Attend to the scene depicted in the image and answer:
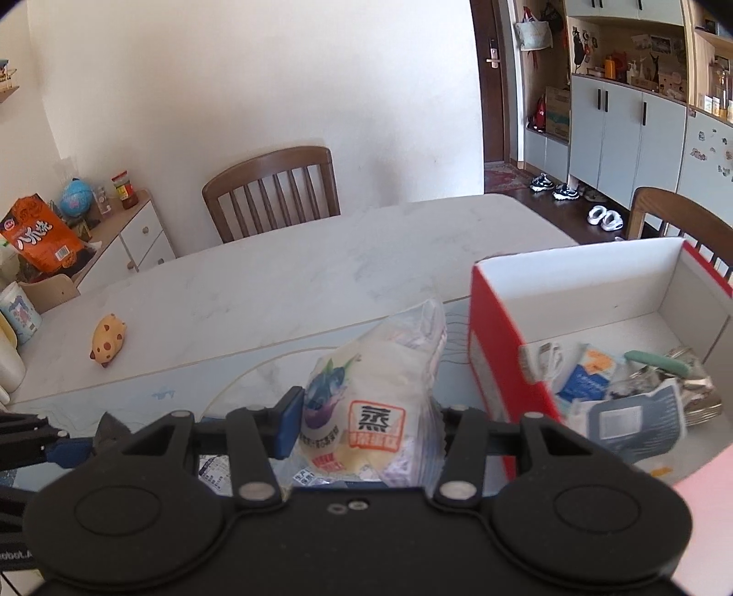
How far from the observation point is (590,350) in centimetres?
27.8

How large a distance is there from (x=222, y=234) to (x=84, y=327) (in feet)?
2.19

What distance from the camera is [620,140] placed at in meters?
1.44

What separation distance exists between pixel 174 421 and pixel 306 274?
0.41 m

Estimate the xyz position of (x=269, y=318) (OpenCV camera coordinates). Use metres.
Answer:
(-0.114, 0.007, 0.422)

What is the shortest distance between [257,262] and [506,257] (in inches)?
15.76

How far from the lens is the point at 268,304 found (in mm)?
443

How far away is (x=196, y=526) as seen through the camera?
4.2 centimetres

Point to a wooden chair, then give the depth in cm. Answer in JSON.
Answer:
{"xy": [280, 186], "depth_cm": 112.2}

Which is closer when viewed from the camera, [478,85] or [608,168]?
[478,85]

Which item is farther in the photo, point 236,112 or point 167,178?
point 167,178

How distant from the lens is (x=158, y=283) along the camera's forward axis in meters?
0.55

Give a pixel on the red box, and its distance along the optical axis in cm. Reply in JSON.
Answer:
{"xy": [504, 367], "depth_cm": 22.2}

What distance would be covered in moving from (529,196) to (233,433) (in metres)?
2.73

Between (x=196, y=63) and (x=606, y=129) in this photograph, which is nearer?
(x=196, y=63)

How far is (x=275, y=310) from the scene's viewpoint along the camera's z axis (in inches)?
17.06

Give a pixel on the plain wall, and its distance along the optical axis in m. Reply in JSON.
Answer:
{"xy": [275, 74], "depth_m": 0.900}

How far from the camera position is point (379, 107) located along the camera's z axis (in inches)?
40.86

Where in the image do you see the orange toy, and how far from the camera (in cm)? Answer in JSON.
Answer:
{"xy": [108, 339], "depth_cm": 39.3}

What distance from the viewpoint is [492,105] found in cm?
249.2

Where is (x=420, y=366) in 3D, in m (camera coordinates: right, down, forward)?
(0.020, 0.017, 0.107)

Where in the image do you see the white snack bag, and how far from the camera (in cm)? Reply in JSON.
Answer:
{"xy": [371, 381], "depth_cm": 10.5}
